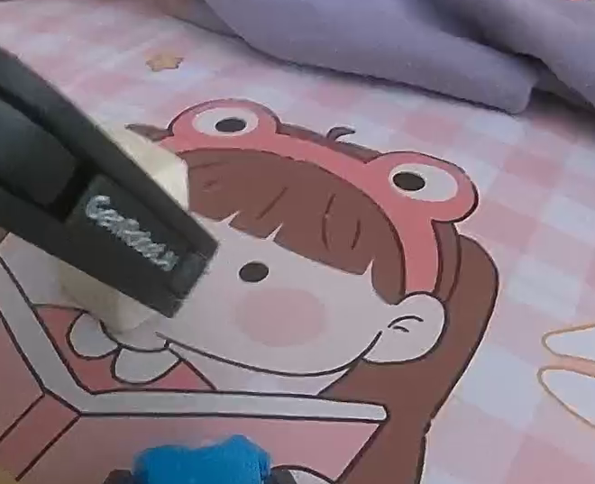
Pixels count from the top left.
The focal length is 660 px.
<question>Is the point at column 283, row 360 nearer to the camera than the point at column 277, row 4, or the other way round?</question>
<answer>the point at column 283, row 360</answer>
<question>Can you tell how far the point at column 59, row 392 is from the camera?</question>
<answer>~183 mm</answer>
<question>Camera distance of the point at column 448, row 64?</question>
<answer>~323 mm</answer>
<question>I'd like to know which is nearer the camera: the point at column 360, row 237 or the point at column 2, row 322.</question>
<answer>the point at column 2, row 322</answer>
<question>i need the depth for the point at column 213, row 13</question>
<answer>~379 mm</answer>
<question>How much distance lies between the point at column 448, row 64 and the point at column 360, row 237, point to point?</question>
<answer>~128 mm</answer>
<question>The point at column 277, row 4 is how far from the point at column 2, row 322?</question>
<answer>~214 mm</answer>
